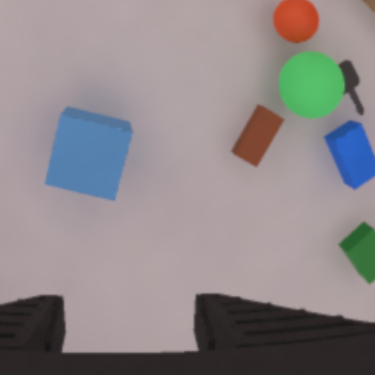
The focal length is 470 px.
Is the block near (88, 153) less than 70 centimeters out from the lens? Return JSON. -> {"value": true}
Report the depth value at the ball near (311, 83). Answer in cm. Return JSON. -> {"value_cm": 35.5}
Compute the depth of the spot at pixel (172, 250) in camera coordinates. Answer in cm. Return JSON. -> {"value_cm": 43.5}
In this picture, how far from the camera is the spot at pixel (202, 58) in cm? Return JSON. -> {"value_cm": 38.9}
